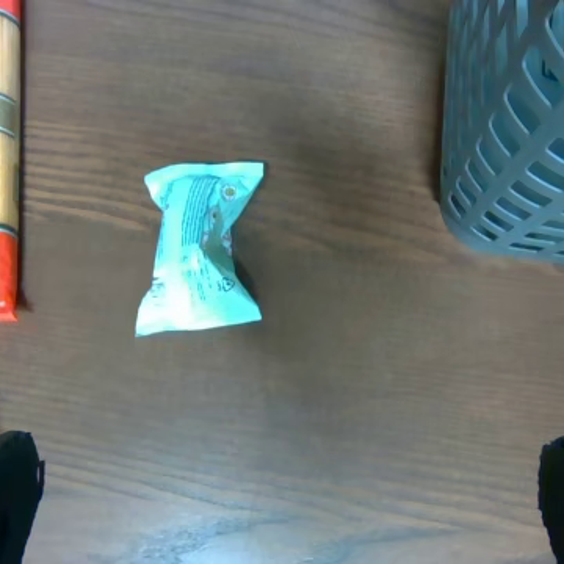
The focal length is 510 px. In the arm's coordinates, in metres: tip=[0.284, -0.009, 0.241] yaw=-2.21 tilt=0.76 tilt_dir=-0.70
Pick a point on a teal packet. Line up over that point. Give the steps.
Teal packet: pixel (199, 298)
Spot straight below the gripper: (265, 446)
Error right in the image ~ -0.045 m
Error up in the image ~ 0.089 m
Image right, in the arm's axes = (cos(yaw), sin(yaw)) = (cos(-2.21), sin(-2.21)) = (-0.597, -0.803)
Image up, in the arm's axes = (-sin(yaw), cos(yaw)) = (0.803, -0.597)
Move = error right * image right + error up * image up = -0.045 * (-0.597, -0.803) + 0.089 * (0.803, -0.597) = (0.098, -0.017) m
Target = tip + move = (0.284, -0.009) + (0.098, -0.017) = (0.382, -0.026) m
Length of the move = sqrt(0.098**2 + (-0.017)**2) = 0.099 m
Lined up before moving (within 0.02 m)? 0.099 >= 0.02, so no
